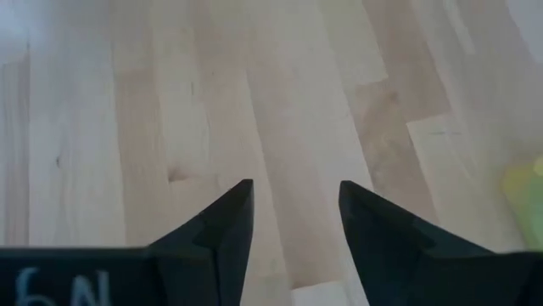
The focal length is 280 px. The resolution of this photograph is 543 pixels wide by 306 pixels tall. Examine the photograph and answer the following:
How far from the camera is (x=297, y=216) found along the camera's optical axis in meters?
0.25

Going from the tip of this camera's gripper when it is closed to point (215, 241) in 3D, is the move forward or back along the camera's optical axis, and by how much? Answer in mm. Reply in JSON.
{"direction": "back", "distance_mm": 46}

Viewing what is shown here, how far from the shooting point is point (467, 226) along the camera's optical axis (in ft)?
0.79

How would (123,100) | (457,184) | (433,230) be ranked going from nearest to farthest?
(433,230) → (457,184) → (123,100)

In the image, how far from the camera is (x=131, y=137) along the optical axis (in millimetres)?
275

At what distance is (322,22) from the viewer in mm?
297

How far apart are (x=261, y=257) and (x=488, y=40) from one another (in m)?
0.32

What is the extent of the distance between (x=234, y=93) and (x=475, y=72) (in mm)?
245

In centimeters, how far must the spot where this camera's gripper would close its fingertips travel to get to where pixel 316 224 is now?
14.8

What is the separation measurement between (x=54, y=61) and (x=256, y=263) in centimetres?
30.7

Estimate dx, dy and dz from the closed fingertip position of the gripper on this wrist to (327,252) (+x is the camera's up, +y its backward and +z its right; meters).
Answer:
(-0.069, -0.131, 0.040)

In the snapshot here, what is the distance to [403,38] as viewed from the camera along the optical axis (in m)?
0.29

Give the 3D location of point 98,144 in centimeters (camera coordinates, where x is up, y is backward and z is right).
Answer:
(0.9, -27.5, -17.4)

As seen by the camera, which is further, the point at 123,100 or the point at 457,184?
the point at 123,100

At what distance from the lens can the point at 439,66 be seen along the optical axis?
0.910ft

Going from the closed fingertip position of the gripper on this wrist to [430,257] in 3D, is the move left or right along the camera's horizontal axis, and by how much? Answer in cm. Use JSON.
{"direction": "right", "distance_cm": 2.3}

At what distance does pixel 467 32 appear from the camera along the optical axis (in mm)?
285

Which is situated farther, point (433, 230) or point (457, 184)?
point (457, 184)

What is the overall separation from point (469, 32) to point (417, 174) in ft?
0.55

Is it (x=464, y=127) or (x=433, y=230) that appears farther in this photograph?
(x=464, y=127)

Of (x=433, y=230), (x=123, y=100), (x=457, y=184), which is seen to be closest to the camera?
(x=433, y=230)

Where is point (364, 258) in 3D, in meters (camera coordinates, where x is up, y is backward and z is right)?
(-0.033, -0.085, 0.029)

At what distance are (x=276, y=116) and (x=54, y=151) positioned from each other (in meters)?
0.23

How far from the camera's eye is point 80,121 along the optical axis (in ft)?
0.93

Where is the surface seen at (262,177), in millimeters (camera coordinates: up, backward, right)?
(-22, -259, -8)

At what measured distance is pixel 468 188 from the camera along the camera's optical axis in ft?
0.81

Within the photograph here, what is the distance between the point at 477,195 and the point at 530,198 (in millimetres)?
36
